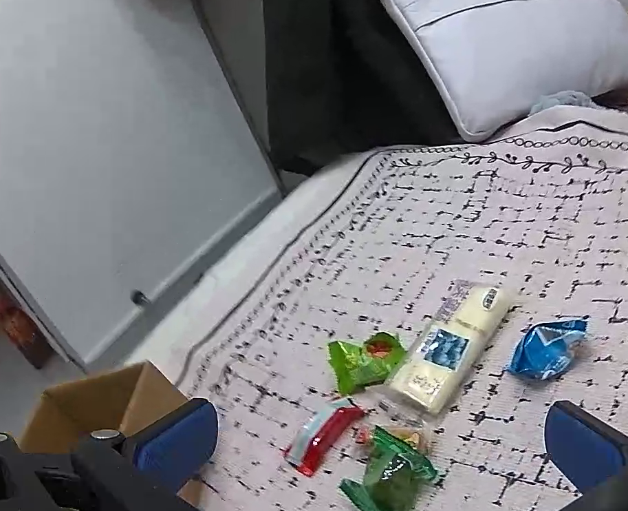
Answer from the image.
1. Say whether the blue packet at x=547, y=346 is located less than 70 cm from the camera that shot this.
yes
2. I want to know how far the white pillow at x=510, y=39 is from the camera. In centimeters, please. Tell me briefly.
59.4 cm, roughly.
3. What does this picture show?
It shows a gripper's view of colourful wrapped packets on a patterned bed cover, with a cardboard box to the left and a pale pillow behind.
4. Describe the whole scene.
Several small wrapped packets in green, red, blue and cream lie on a pale cover with a dark printed pattern. A pale pillow and something black are at the far end, and an open cardboard box is at the lower left. Two blue-padded gripper fingers reach in from the bottom corners.
5. I need the actual distance from the cardboard box at x=90, y=411 to the dark green packet at x=393, y=480, not the on-screen one. In centimeters, please. Tell me briefly.
Around 30.3 cm, point to point.
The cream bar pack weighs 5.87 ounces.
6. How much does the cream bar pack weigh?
The cream bar pack weighs 5.87 ounces.
7. farther from camera: the dark green packet at x=393, y=480 than the cream bar pack at x=455, y=349?
no
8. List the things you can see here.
Two green packets, a red packet, a blue packet, a cream bar pack, a cardboard box, a pillow, a patterned cover and gripper fingers.
